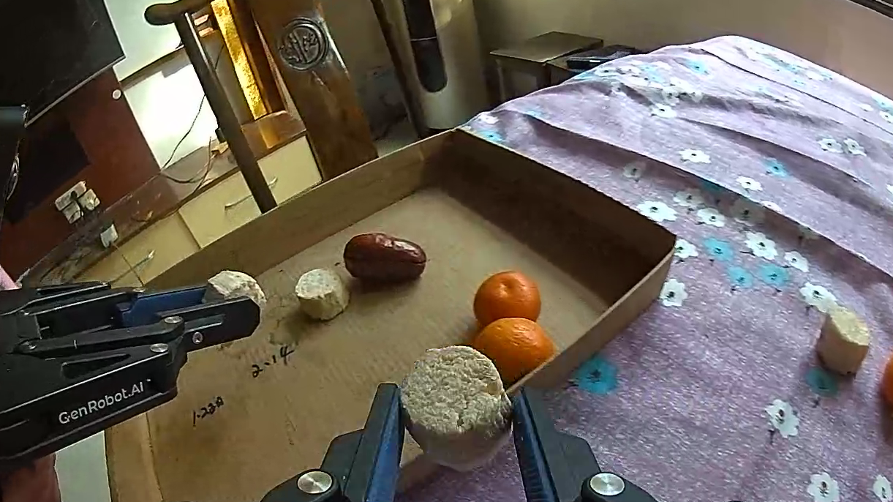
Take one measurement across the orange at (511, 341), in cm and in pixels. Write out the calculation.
True span ~ 2.8 cm
Edges: (493, 320), (534, 369)
Span in pixels = sqrt((534 - 493)**2 + (369 - 320)**2) = 64 px
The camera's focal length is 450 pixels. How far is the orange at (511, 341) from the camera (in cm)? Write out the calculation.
Distance from the camera = focal length * true span / span in pixels = 450 * 2.8 / 64 = 19.7 cm
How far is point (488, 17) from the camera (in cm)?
182.6
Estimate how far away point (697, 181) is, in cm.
29.4
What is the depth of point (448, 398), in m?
0.111
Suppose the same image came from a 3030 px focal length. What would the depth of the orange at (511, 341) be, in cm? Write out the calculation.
Distance from the camera = focal length * true span / span in pixels = 3030 * 2.8 / 64 = 132.6 cm
